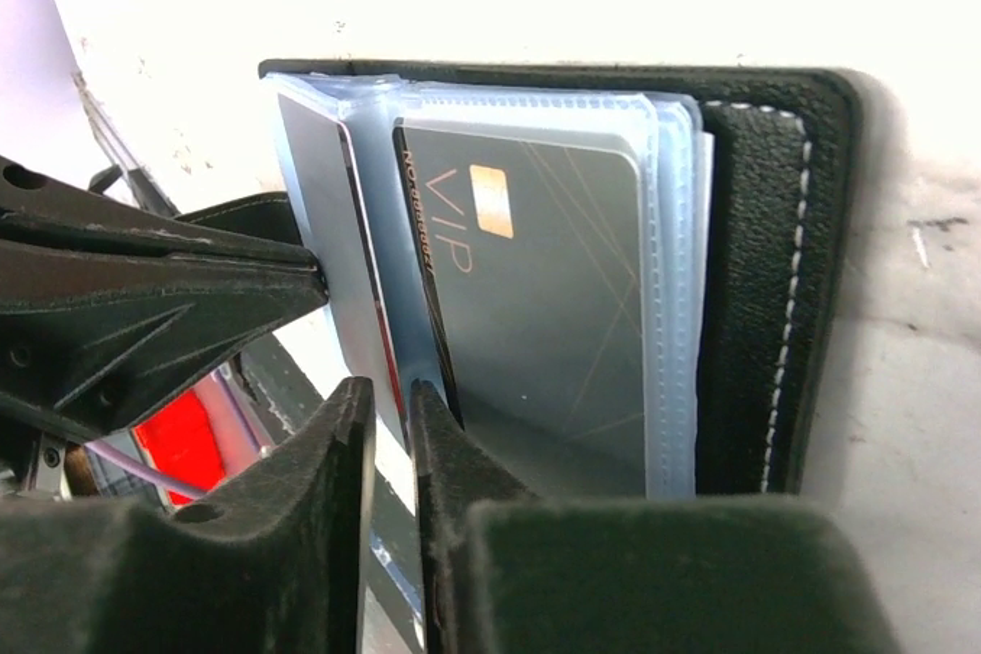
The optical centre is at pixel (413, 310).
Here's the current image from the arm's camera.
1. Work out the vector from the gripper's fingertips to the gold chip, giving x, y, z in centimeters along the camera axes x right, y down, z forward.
(1.7, -3.9, -5.3)
